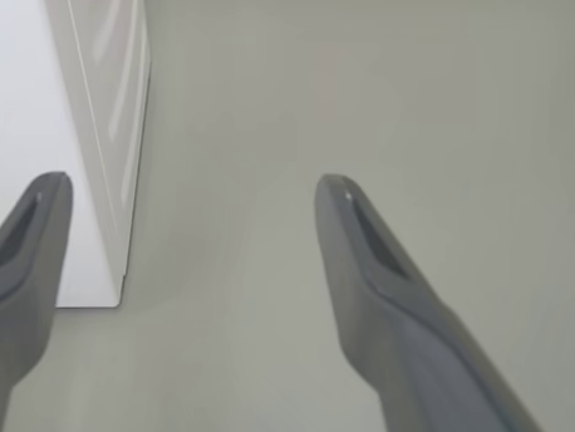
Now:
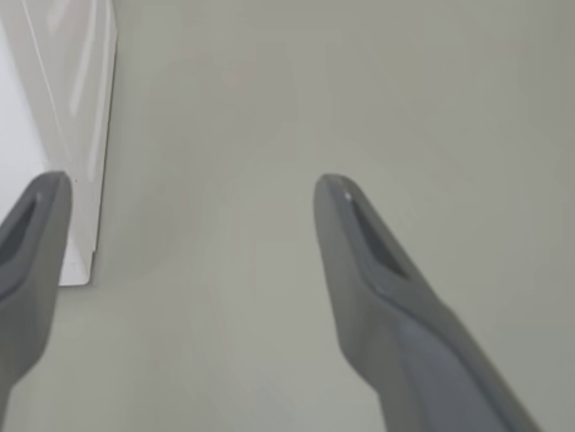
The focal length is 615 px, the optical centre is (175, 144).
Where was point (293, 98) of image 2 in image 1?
[323, 130]
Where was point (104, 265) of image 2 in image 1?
[133, 287]
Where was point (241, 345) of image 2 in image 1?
[268, 374]
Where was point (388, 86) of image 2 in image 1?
[418, 121]
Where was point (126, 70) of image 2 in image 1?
[158, 96]
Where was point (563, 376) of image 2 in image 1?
out of view
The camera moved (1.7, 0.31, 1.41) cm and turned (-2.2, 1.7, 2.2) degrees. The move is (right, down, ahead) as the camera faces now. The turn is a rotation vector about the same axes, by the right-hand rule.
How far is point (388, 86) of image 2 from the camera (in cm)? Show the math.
In image 1: (418, 121)
Lens distortion: small
Corrected for the turn = (418, 121) rotated by (2.2, -1.7, -2.2) degrees = (396, 89)
Shift in x = 396 − 388 = 8 px, too small to triangulate
Estimated depth ≈ 82.6 cm
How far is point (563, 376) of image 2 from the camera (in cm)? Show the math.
In image 1: out of view, so can't triangulate
Estimated depth ≈ 54.3 cm
